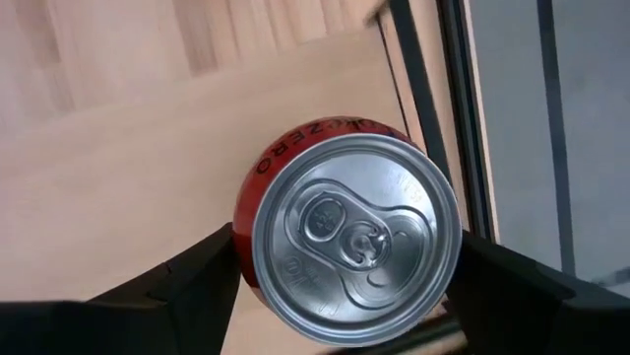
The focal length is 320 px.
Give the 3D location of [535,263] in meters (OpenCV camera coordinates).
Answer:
(0.051, 0.019, 0.073)

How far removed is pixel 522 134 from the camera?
1.36 meters

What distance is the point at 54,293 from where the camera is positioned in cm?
18.3

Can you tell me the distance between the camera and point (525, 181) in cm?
139.5

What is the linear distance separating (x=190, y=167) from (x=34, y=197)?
0.278 ft

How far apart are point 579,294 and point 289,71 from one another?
0.17m

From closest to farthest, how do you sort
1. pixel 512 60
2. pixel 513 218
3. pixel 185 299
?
pixel 185 299
pixel 512 60
pixel 513 218

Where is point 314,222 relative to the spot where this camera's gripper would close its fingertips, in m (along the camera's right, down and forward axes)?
(-0.010, -0.008, -0.030)

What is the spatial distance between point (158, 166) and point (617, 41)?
197.5 cm

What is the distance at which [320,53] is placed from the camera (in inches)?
7.76

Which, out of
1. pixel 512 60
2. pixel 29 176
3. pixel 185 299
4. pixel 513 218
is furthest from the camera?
pixel 513 218

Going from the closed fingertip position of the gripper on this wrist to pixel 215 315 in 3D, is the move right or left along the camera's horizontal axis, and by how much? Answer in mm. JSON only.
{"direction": "left", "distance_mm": 35}

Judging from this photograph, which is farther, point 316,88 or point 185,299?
point 316,88

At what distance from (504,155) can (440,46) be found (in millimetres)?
1201

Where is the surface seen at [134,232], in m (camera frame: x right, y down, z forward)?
(-0.105, 0.030, 0.188)

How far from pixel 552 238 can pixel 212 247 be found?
180.3cm

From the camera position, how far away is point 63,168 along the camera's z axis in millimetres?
177

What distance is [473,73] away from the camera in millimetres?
362

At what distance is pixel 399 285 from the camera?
0.277ft

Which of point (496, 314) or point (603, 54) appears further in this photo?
point (603, 54)

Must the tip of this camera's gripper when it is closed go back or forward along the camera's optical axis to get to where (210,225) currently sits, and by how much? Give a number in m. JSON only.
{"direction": "forward", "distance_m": 0.086}

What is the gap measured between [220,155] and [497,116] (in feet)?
4.70

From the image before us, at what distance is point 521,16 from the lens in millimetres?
1299

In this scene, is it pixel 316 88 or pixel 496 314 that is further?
pixel 316 88

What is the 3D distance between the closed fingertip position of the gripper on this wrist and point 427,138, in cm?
10.6

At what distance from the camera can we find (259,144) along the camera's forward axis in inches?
7.70

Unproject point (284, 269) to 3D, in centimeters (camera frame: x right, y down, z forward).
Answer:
(-0.7, 2.2, 8.0)
